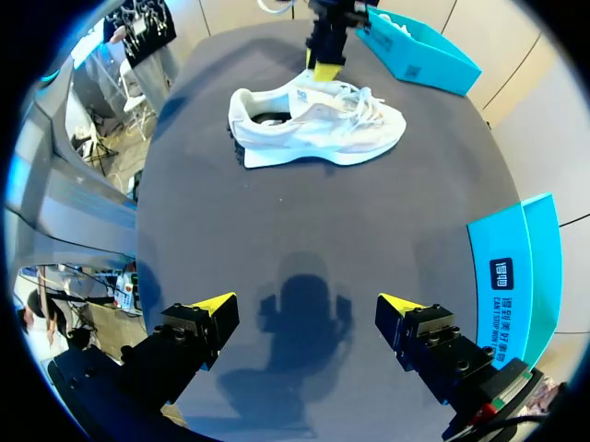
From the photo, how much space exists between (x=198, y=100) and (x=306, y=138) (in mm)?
340

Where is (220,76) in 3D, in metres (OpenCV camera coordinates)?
(-0.233, -0.400, 0.363)

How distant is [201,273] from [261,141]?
21.5 centimetres

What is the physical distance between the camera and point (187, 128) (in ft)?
1.057

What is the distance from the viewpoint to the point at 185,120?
12.92 inches

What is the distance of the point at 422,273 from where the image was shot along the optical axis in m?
0.267

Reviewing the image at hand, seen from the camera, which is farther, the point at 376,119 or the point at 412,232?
the point at 412,232

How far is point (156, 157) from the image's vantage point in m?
0.308

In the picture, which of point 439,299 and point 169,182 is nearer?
point 439,299

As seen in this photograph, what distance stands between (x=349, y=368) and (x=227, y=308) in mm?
250

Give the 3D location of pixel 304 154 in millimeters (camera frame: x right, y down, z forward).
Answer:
(-5, -110, 280)

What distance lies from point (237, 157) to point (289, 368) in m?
0.353

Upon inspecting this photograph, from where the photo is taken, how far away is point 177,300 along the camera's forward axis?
25.0 cm

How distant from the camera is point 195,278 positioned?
260mm

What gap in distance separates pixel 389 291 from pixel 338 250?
0.101m

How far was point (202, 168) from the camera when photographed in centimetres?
30.1

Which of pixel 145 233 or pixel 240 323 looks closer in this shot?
pixel 240 323

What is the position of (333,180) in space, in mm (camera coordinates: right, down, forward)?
(40, -72, 297)

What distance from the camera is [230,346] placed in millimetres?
239

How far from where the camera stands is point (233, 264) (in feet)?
0.876

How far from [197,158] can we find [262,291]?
264mm
